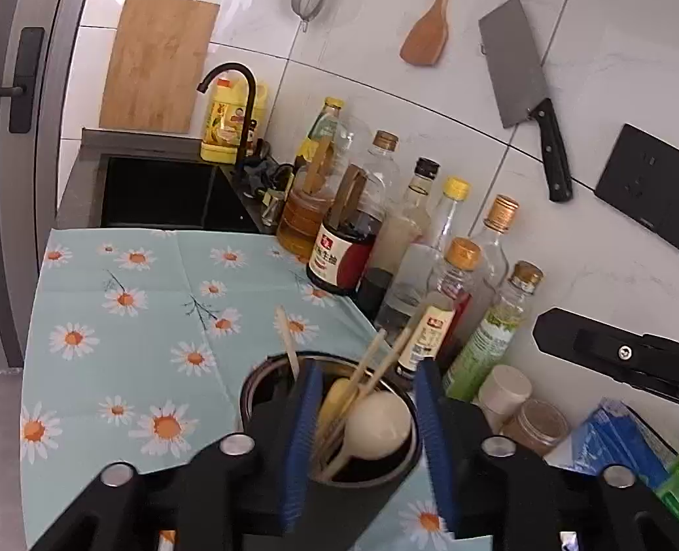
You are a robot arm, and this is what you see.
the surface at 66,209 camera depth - 60.1 cm
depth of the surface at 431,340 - 45.3 cm
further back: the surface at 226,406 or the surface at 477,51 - the surface at 477,51
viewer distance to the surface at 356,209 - 60.0 cm
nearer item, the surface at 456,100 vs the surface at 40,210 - the surface at 456,100
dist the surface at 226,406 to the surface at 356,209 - 34.6 cm
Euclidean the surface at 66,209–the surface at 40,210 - 48.9 cm
